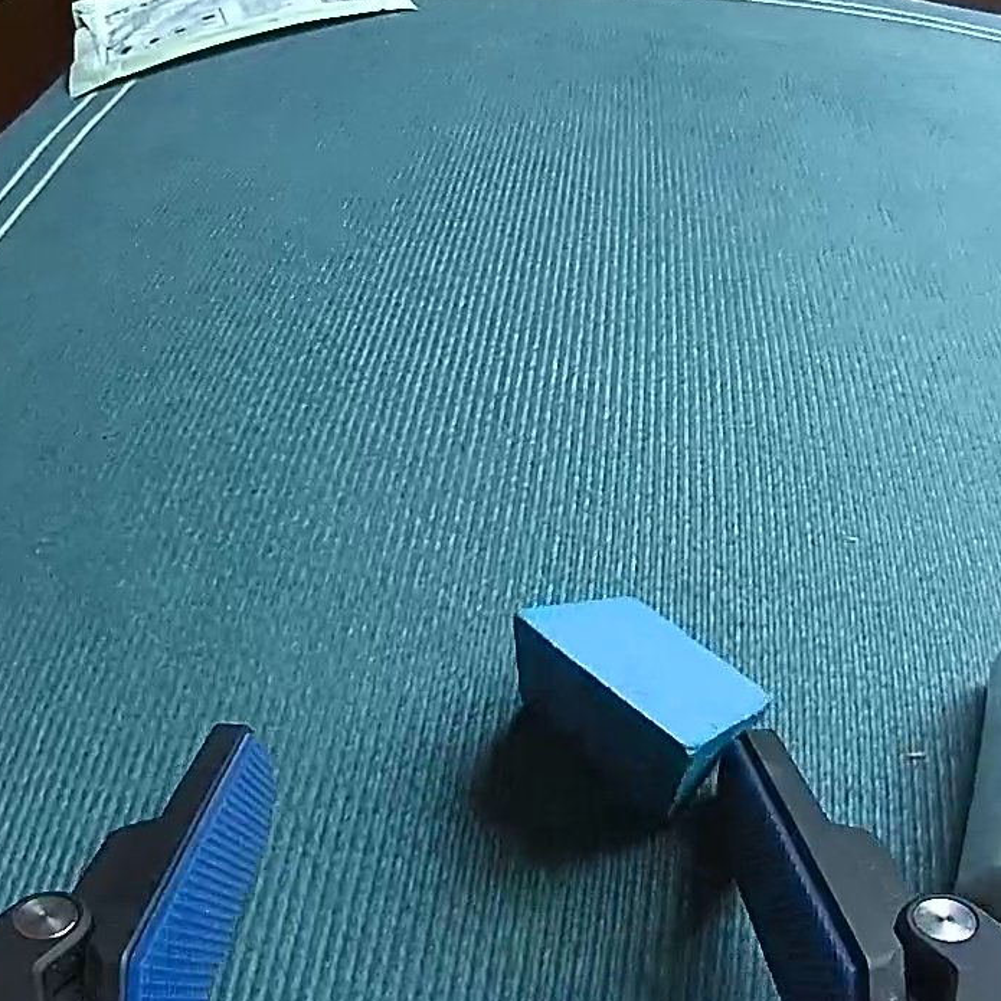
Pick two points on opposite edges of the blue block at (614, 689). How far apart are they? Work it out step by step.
Actual size ≈ 2.2 cm
Opposite edges: (569, 739), (674, 625)
Size in the image = √((674 − 569)² + (739 − 625)²) = 155 px
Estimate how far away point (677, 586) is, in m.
0.147
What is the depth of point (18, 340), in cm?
20.0
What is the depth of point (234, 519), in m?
0.160
